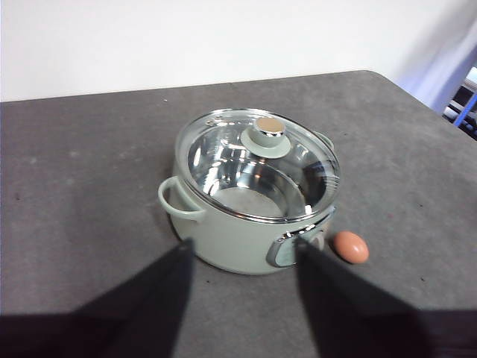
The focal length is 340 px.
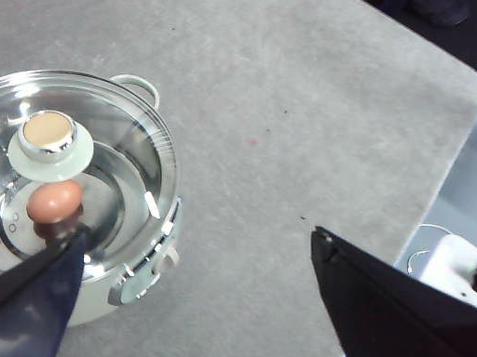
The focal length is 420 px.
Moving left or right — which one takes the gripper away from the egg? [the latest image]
right
